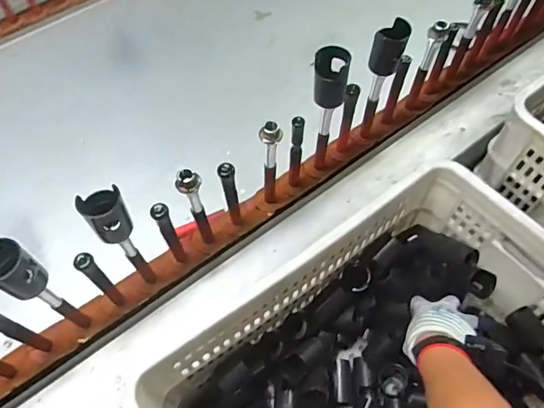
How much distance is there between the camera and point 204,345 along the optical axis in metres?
0.58

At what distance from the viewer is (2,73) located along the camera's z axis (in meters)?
0.88

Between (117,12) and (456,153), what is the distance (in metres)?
0.76

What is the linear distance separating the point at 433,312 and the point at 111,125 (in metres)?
0.65

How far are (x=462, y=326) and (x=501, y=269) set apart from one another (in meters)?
0.12

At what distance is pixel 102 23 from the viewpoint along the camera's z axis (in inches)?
37.86

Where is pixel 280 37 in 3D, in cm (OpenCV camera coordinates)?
(1.8, -35.0, 93.6)

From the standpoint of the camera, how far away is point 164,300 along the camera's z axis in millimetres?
646

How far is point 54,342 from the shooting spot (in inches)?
23.66

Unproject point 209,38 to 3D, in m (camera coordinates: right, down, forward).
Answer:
(-0.134, -0.355, 0.954)

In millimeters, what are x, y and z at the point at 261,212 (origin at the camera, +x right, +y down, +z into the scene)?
(-16, 13, 690)

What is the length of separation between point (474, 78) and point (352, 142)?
11.41 inches

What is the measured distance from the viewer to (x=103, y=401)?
582 mm

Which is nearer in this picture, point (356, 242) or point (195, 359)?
point (195, 359)

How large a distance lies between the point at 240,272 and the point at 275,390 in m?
0.19

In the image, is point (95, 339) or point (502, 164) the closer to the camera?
point (95, 339)

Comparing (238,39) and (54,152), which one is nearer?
(54,152)

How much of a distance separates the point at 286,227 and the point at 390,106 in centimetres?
26.3

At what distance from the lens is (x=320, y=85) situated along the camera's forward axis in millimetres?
558

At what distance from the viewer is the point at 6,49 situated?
0.92 meters

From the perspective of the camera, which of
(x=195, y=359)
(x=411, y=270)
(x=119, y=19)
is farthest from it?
(x=119, y=19)

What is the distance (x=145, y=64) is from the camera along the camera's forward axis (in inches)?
36.22

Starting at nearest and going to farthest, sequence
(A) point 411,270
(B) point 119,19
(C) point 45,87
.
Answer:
(A) point 411,270 → (C) point 45,87 → (B) point 119,19
